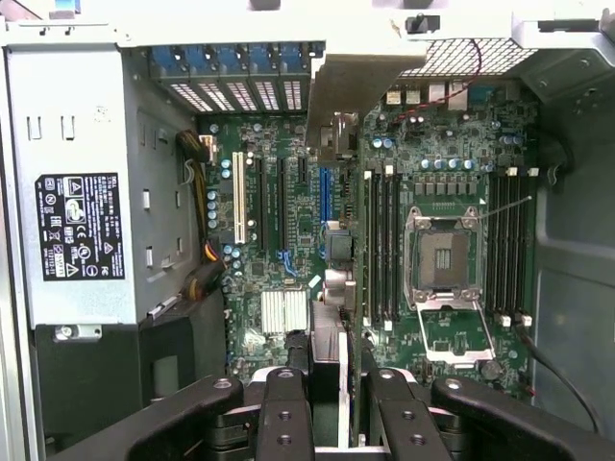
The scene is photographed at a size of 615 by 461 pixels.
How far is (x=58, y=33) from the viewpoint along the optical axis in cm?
21.6

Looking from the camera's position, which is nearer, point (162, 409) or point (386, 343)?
point (162, 409)

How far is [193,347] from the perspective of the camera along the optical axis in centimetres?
26.8

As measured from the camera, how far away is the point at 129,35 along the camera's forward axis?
0.21 meters

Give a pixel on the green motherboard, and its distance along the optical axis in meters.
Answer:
(452,144), 0.363 meters

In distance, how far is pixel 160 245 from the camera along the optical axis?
10.76 inches

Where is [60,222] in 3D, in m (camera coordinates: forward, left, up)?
(0.225, 0.148, 0.008)

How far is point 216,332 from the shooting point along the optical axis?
1.096 ft

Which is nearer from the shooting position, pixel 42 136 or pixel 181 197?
pixel 42 136

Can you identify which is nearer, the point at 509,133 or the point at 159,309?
the point at 159,309

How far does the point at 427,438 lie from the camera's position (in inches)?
3.07

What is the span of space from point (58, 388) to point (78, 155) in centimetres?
14.5

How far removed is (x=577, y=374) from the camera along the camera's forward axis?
0.32 metres

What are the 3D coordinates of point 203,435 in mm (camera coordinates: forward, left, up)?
(96, 26, -51)

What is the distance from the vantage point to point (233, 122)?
1.186ft

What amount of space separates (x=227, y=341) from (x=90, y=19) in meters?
0.29

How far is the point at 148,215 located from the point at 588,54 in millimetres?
302

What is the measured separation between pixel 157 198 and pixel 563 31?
28.3 cm
